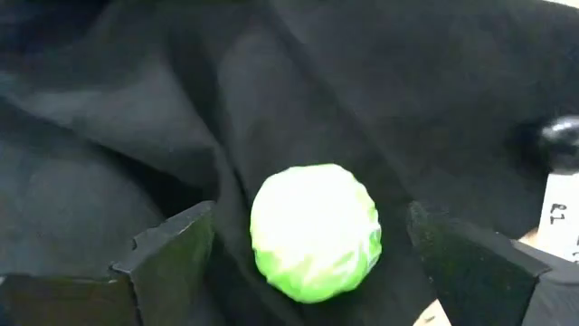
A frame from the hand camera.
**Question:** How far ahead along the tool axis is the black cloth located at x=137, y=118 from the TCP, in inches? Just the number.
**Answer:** 0.6

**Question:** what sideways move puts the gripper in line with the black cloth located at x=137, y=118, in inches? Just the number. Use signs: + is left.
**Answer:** 2.8

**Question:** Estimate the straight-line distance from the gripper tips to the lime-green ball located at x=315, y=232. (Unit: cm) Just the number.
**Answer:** 1.4

